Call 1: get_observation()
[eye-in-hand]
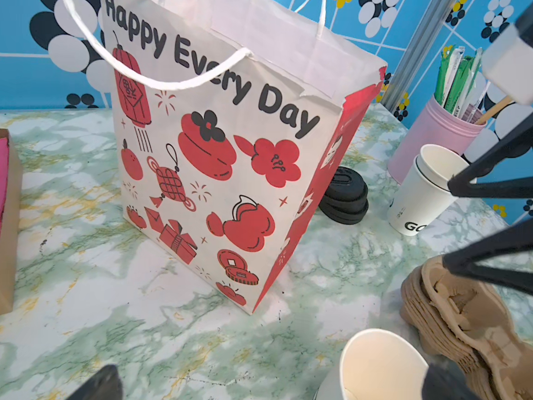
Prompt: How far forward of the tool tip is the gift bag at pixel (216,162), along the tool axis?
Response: 7.1 inches

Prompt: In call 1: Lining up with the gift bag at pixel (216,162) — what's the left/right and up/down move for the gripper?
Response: 1.6 inches to the left, 0.1 inches up

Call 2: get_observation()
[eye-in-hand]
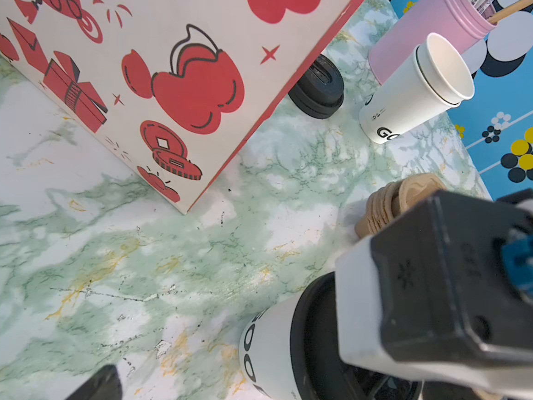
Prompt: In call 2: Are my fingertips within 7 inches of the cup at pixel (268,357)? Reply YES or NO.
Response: YES

